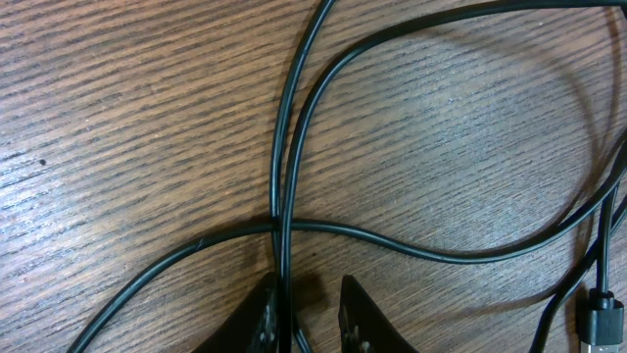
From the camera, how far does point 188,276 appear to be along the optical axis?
0.092 meters

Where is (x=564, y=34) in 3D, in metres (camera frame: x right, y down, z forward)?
(0.093, -0.053, 0.117)

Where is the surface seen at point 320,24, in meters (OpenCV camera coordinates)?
(0.002, -0.045, 0.092)

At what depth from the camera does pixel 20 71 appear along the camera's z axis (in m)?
0.077

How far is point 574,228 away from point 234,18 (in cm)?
15.0

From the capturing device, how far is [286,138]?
95 mm

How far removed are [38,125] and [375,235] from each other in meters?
0.098

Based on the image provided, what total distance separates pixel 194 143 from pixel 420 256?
0.082 meters

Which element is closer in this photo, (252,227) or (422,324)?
(252,227)

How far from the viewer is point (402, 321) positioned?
112 mm

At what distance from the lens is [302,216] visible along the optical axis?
9.9cm

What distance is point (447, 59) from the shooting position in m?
0.106

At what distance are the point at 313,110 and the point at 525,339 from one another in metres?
0.127

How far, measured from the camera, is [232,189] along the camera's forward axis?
92mm

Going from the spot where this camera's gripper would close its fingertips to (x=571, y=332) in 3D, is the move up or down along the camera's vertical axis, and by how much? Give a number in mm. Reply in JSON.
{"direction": "down", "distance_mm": 33}

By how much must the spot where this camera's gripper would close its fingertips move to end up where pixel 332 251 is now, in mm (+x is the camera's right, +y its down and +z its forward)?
(7, -10, 7)

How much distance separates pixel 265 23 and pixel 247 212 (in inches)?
2.15

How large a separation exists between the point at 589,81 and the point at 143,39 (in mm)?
157

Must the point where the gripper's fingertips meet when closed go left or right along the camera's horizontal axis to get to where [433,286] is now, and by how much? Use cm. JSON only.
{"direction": "right", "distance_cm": 4.4}

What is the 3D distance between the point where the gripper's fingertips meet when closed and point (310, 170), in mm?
36

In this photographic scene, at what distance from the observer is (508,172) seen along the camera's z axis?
117 mm

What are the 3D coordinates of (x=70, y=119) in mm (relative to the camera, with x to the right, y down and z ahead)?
(-63, -15, 81)

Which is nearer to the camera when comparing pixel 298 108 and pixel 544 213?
pixel 298 108

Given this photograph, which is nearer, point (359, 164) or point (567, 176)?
point (359, 164)

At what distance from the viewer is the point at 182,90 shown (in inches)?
3.39
